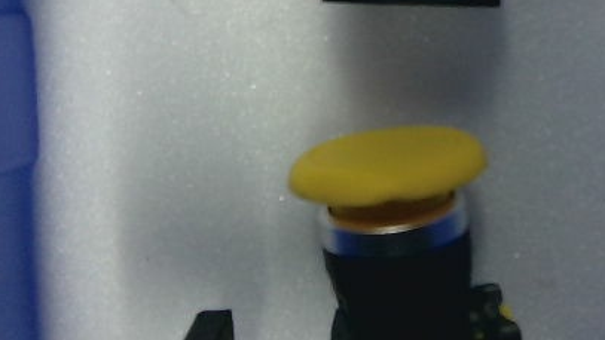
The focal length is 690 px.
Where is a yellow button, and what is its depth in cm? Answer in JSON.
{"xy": [372, 168], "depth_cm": 13.4}
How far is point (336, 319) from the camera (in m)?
0.141
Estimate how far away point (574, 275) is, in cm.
15.9
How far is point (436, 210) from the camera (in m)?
0.130
